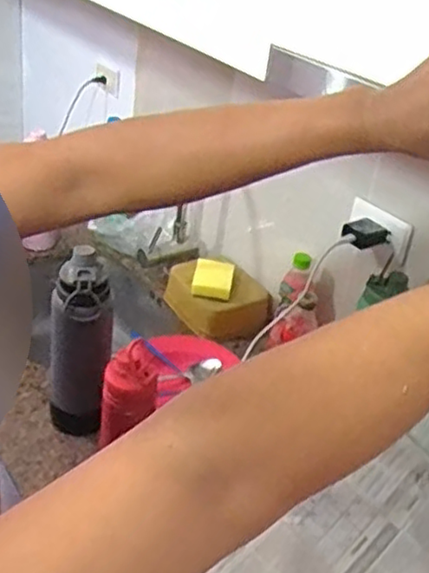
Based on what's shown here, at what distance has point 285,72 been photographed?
710 millimetres

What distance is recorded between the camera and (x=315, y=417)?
1.153ft

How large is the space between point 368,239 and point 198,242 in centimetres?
48.5

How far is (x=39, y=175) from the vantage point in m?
0.526

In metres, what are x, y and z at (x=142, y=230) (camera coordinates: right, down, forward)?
(-0.155, -0.121, 1.403)

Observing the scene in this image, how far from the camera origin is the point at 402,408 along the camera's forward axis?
37.6cm

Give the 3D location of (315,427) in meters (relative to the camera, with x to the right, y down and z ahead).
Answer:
(0.052, 0.073, 0.351)

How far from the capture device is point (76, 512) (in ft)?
0.910

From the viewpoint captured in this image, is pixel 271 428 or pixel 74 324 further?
pixel 74 324

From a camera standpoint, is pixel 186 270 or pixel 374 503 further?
pixel 186 270

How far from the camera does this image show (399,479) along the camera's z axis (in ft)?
2.747

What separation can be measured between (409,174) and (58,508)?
0.845 m

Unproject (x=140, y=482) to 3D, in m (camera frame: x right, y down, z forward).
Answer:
(-0.033, 0.088, 0.303)

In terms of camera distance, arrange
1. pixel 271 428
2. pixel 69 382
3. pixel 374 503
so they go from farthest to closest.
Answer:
1. pixel 69 382
2. pixel 374 503
3. pixel 271 428

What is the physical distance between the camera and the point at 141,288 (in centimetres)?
144.5

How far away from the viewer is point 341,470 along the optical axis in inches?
14.70

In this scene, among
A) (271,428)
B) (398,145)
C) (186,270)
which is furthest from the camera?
(186,270)

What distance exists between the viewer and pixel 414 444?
847 mm

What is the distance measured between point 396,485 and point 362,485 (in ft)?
0.132

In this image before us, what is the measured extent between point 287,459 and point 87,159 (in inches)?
12.08

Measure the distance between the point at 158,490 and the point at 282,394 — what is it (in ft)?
0.272

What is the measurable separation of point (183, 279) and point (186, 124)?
2.385 ft

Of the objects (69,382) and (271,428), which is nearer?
(271,428)
